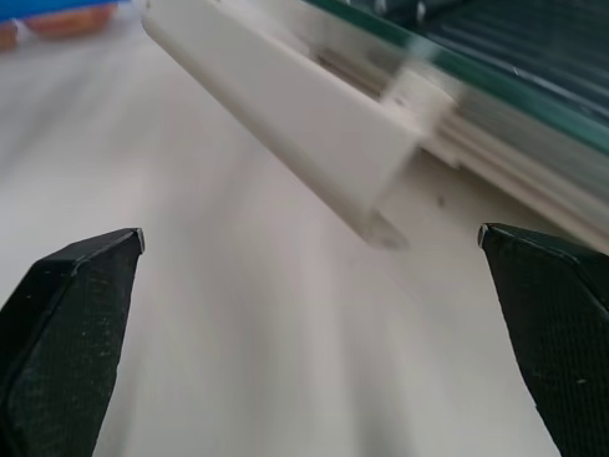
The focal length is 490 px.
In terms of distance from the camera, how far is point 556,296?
0.08 metres

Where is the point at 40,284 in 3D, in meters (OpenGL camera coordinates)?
(-0.038, -0.008, -0.070)

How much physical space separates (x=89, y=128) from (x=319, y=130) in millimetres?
232

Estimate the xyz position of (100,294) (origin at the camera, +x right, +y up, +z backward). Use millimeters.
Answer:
(-33, -11, -80)

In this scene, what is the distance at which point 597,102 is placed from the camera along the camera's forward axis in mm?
243

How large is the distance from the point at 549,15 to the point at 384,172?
292 mm

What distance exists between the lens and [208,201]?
246mm

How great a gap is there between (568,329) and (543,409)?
0.052ft

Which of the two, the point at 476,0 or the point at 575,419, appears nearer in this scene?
the point at 575,419

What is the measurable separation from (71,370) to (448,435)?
0.13 meters

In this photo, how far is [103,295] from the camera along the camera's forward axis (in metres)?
0.08

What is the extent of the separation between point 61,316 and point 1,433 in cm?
1.6

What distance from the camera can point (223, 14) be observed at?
0.465 feet

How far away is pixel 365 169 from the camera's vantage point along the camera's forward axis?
0.12m

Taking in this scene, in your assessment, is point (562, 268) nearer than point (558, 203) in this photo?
Yes

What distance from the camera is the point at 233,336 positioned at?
18.5 centimetres

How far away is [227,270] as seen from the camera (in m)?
0.21

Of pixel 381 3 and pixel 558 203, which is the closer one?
pixel 558 203

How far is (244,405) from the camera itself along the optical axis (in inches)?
6.54

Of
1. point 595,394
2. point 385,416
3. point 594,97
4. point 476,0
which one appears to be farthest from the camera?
point 476,0

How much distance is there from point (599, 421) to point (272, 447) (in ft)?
0.36

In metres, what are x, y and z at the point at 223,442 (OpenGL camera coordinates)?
(-0.026, -0.067, -0.157)

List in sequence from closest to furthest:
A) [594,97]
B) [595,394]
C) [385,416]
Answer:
[595,394]
[385,416]
[594,97]
